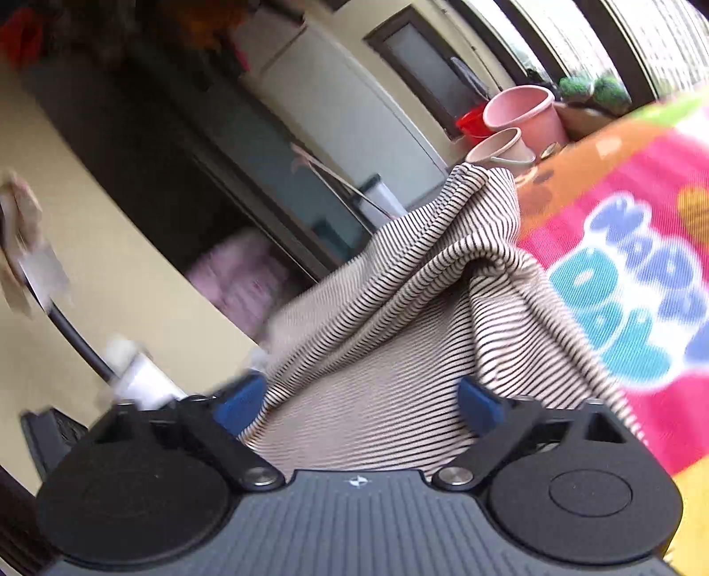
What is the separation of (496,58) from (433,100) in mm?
562

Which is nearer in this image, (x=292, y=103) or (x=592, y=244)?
(x=592, y=244)

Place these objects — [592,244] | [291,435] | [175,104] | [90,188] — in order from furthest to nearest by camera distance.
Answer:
[175,104], [90,188], [291,435], [592,244]

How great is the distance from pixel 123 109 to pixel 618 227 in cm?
206.6

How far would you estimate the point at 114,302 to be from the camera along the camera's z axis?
2.330ft

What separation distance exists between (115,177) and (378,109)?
1.722m

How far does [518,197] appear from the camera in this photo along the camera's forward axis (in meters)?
0.239

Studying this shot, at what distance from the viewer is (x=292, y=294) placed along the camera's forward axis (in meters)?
2.324

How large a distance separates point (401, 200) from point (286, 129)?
1011 mm

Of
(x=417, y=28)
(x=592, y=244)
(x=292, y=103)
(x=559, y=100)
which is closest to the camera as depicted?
(x=592, y=244)

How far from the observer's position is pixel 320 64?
1.867m

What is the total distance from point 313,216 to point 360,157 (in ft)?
2.106

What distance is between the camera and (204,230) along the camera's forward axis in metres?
1.831

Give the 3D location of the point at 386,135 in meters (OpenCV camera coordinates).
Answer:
(0.212, -1.161, 2.121)

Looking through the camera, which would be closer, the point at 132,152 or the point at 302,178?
the point at 132,152

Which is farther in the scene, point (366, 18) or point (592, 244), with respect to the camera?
point (366, 18)

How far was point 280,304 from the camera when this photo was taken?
7.181 feet

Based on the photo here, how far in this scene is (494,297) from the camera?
16.9 cm

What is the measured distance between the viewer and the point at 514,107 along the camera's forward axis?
142.7cm

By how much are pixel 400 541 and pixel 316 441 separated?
18.3cm

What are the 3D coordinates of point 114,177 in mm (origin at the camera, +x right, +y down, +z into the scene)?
(-1263, -644, 1297)

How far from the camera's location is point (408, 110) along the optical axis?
2.007m

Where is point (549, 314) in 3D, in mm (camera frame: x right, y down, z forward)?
(95, 7, 143)
